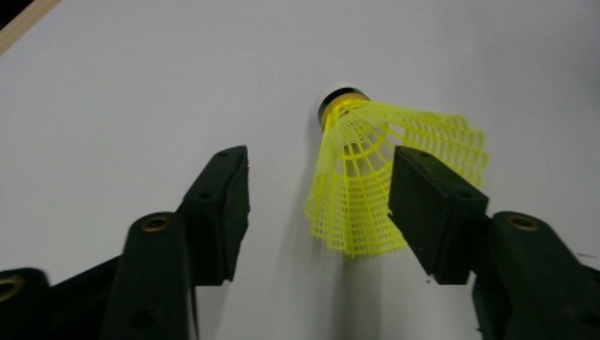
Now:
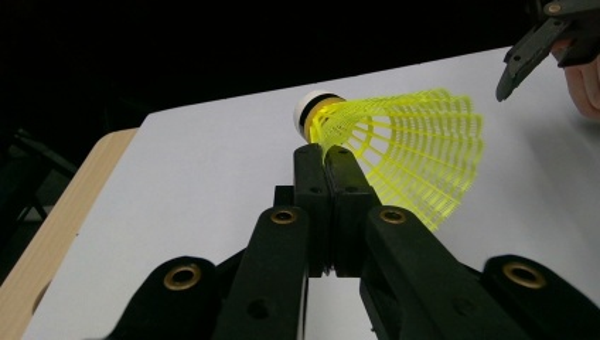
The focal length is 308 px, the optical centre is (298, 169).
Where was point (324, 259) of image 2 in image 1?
on the gripper
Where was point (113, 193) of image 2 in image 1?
[34, 43]
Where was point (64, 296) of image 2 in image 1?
out of view
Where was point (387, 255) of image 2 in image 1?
on the gripper
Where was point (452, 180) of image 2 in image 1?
moved
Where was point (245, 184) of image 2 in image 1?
[210, 46]
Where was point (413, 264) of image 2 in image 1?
on the gripper
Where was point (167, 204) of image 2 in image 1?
[102, 62]
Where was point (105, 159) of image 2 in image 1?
[41, 15]
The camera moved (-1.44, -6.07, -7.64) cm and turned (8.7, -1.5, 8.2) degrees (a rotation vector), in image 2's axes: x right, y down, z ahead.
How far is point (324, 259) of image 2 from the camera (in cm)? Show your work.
Same point in image 1: it moves with the camera, so can't triangulate
Depth ≈ 8.8 cm
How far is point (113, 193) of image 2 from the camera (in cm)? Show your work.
Same point in image 1: (34, 43)
Lens distortion: small
Without the rotation = (34, 43) rotated by (-8.7, 1.5, -8.2) degrees = (46, 132)
Parallax in x = 46 − 113 = -67 px
Pixels from centre = 46 − 298 = -252 px
Depth = (focal length × move right − pixels from centre × move ahead) ÷ parallax = (308 × (-1.44) − (-252) × (-7.64)) ÷ (-67) = (-443.52 − 1925.28) ÷ (-67) = -2368.8 ÷ (-67) = 35.4 cm
